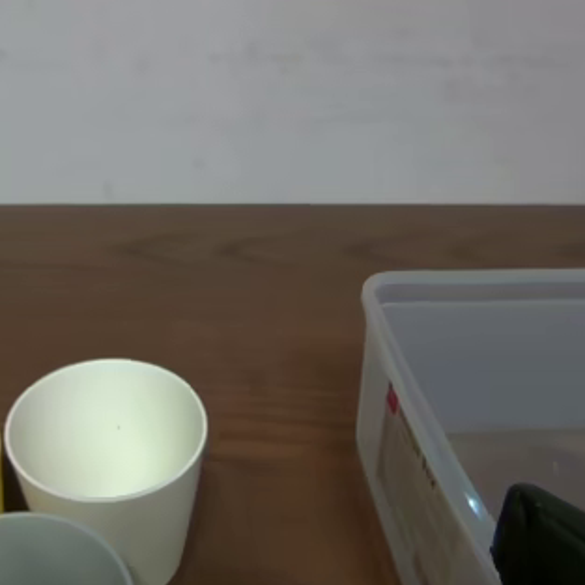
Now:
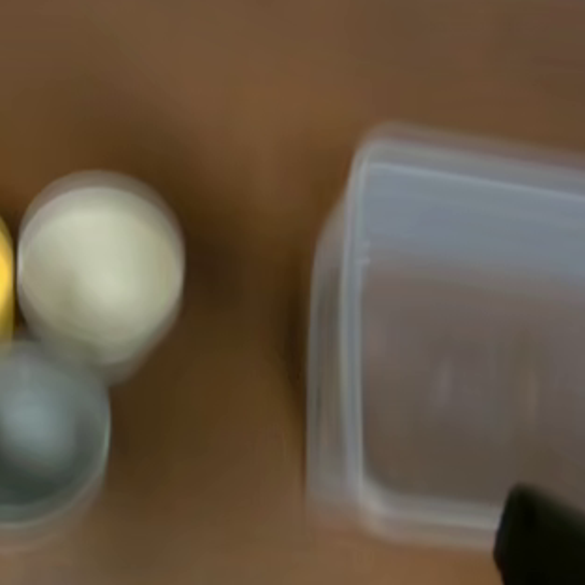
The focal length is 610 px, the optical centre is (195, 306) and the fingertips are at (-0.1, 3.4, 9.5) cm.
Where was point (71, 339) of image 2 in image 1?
[78, 502]
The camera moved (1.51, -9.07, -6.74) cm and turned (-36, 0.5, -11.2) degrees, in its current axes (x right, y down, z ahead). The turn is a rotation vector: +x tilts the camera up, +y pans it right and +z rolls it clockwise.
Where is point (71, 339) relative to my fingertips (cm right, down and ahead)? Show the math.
Same point in image 1: (78, 502)
Lens distortion: small
Corrected for the turn = (78, 502) rotated by (36, -0.5, 11.2) degrees = (73, 80)
Shift in y = 80 - 339 = -259 px
Pixels from centre = 80 - 306 = -226 px
Depth = (focal length · move down - pixels from centre · move ahead) / shift = (610 · (-9.07) - (-226) · (-6.74)) / (-259) = (-5532.7 - 1523.24) / (-259) = -7055.94 / (-259) = 27.2 cm
Right of the camera = (x - centre x) · depth / focal length = (71 - 195) · 27.2 / 610 = -5.5 cm
Down from the camera = (y - centre y) · depth / focal length = (339 - 306) · 27.2 / 610 = 1.5 cm
From the fingertips = (right, down, depth) - fingertips = (-5.5, 1.5, 27.2) - (-0.1, 3.4, 9.5) = (-5.4, -1.9, 17.7) cm
Between the fingers? no
